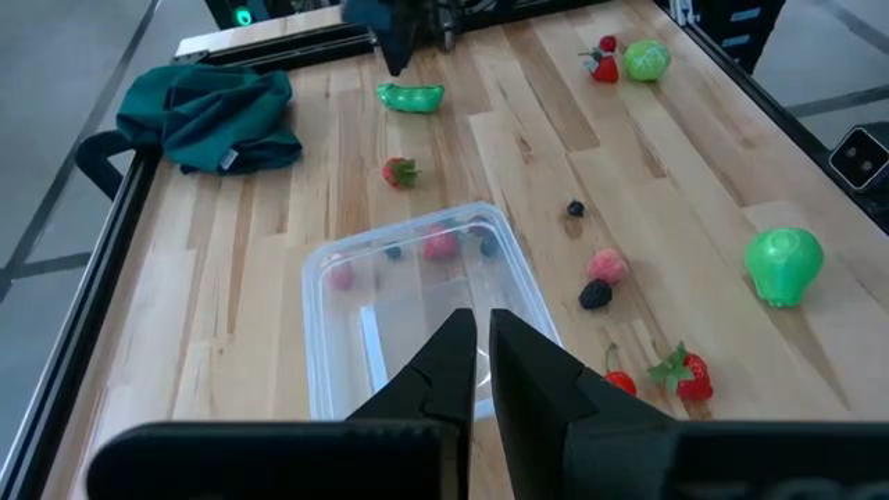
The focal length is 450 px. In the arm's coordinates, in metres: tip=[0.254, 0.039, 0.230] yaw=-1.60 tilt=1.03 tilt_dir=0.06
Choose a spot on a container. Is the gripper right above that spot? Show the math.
Container: pixel (381, 296)
Where the gripper would land: below the picture
Offset right in the picture ≈ -0.111 m
Offset up in the picture ≈ 0.179 m
Picture right, in the arm's axes = (cos(yaw), sin(yaw)) = (cos(-1.60), sin(-1.60)) = (-0.029, -1.000)
Picture up, in the arm's axes = (-sin(yaw), cos(yaw)) = (1.000, -0.029)
Move = offset right × picture right + offset up × picture up = -0.111 × (-0.029, -1.000) + 0.179 × (1.000, -0.029) = (0.182, 0.106) m
Target = tip + move = (0.254, 0.039) + (0.182, 0.106) = (0.436, 0.145) m
Length of the move = √(0.182² + 0.106²) = 0.211 m
Lined up (within 0.02 m)? 0.211 ≥ 0.02, so no
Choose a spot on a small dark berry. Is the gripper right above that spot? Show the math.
Small dark berry: pixel (593, 299)
Where the gripper would land: below the picture
Offset right in the picture ≈ 0.077 m
Offset up in the picture ≈ 0.150 m
Picture right, in the arm's axes = (cos(yaw), sin(yaw)) = (cos(-1.60), sin(-1.60)) = (-0.029, -1.000)
Picture up, in the arm's axes = (-sin(yaw), cos(yaw)) = (1.000, -0.029)
Move = offset right × picture right + offset up × picture up = 0.077 × (-0.029, -1.000) + 0.150 × (1.000, -0.029) = (0.148, -0.081) m
Target = tip + move = (0.254, 0.039) + (0.148, -0.081) = (0.402, -0.042) m
Length of the move = √(0.148² + (-0.081)²) = 0.169 m
Lined up (within 0.02 m)? 0.169 ≥ 0.02, so no
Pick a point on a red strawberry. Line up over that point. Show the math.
Red strawberry: pixel (399, 172)
Where the gripper would land: below the picture
Offset right in the picture ≈ -0.100 m
Offset up in the picture ≈ 0.324 m
Picture right, in the arm's axes = (cos(yaw), sin(yaw)) = (cos(-1.60), sin(-1.60)) = (-0.029, -1.000)
Picture up, in the arm's axes = (-sin(yaw), cos(yaw)) = (1.000, -0.029)
Move = offset right × picture right + offset up × picture up = -0.100 × (-0.029, -1.000) + 0.324 × (1.000, -0.029) = (0.327, 0.091) m
Target = tip + move = (0.254, 0.039) + (0.327, 0.091) = (0.581, 0.130) m
Length of the move = √(0.327² + 0.091²) = 0.339 m
Lined up already (within 0.02 m)? 0.339 ≥ 0.02, so no
